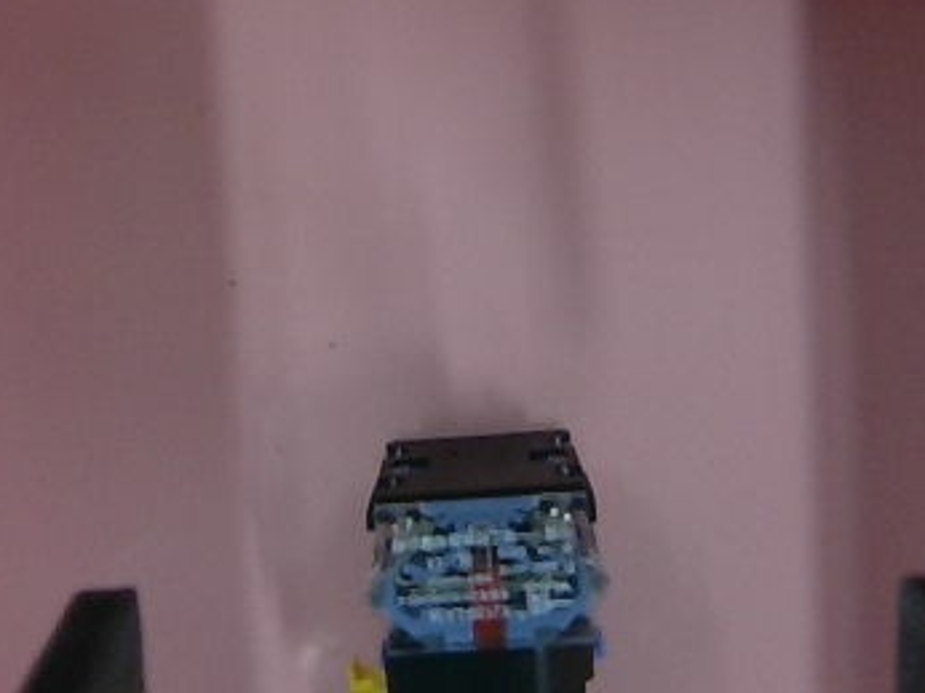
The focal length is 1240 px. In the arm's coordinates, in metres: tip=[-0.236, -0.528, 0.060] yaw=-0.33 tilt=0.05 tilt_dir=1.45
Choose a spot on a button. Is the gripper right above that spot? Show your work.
Button: pixel (482, 592)
Going straight down, the gripper lands at: (502, 539)
Error right in the picture ≈ -0.003 m
Error up in the picture ≈ -0.009 m
Picture right, in the arm's axes = (cos(yaw), sin(yaw)) = (cos(-0.33), sin(-0.33)) = (0.946, -0.324)
Picture up, in the arm's axes = (-sin(yaw), cos(yaw)) = (0.324, 0.946)
Move = error right × picture right + error up × picture up = -0.003 × (0.946, -0.324) + (-0.009) × (0.324, 0.946) = (-0.006, -0.008) m
Goal = tip + move = (-0.236, -0.528) + (-0.006, -0.008) = (-0.242, -0.536) m
Length of the move = √((-0.006)² + (-0.008)²) = 0.010 m
Lined up (within 0.02 m)? 0.010 < 0.02, so yes
